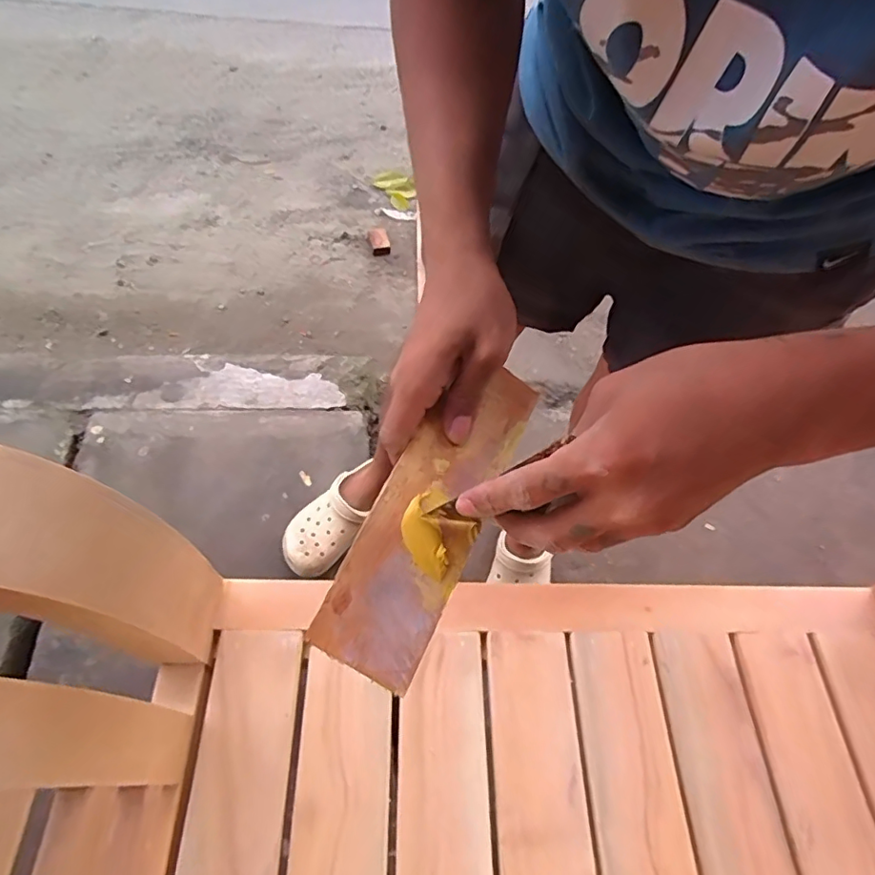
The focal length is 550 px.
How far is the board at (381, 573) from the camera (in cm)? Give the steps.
Edge pixels: (504, 368), (352, 669)
Physical size ~ 19.1 cm
Size in pixels = sqrt((504 - 352)**2 + (669 - 368)**2) = 337 px
Depth = focal length * physical size / size in pixels = 550 * 19.1 / 337 = 31.2 cm
